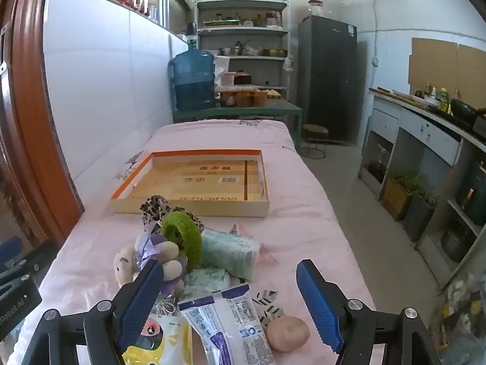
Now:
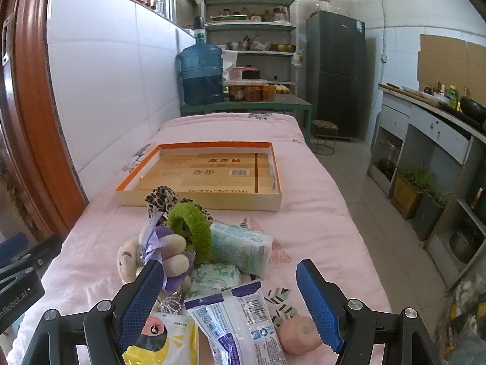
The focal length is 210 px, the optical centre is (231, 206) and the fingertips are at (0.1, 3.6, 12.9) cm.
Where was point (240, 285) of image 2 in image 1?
[230, 288]
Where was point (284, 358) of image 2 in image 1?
[272, 355]
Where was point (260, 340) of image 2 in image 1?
[249, 338]
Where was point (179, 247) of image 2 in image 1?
[172, 253]
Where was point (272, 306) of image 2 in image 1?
[260, 307]
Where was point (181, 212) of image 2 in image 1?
[173, 220]
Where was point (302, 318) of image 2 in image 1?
[287, 317]
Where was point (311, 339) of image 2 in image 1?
[294, 337]
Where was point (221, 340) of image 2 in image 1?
[212, 338]
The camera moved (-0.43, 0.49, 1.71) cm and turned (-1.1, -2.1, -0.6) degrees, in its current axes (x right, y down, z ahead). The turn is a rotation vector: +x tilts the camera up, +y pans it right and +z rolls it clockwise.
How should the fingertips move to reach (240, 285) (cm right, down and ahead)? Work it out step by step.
Same point in image 1: (230, 288)
Lens distortion: small
Without the rotation = (230, 288) rotated by (1.1, 2.1, 0.6) degrees = (237, 283)
Parallax in x = 237 - 240 = -3 px, too small to triangulate
Depth by eye ≈ 20.1 cm
Right of the camera ≈ 0.9 cm
Down from the camera ≈ 8.0 cm
Offset = (right, down, depth) - fingertips = (0.9, 8.0, 20.1) - (0.1, 3.6, 12.9) = (0.8, 4.4, 7.2) cm
Would closing now pinch that exact spot? no
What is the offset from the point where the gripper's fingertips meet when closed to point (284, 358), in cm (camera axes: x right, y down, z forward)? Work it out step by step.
Same point in image 1: (272, 355)
Lens distortion: too large to triangulate
Depth by eye ≈ 15.4 cm
Right of the camera ≈ 5.0 cm
Down from the camera ≈ 14.3 cm
Offset = (right, down, depth) - fingertips = (5.0, 14.3, 15.4) - (0.1, 3.6, 12.9) = (4.9, 10.7, 2.5) cm
Would closing now pinch that exact spot? no
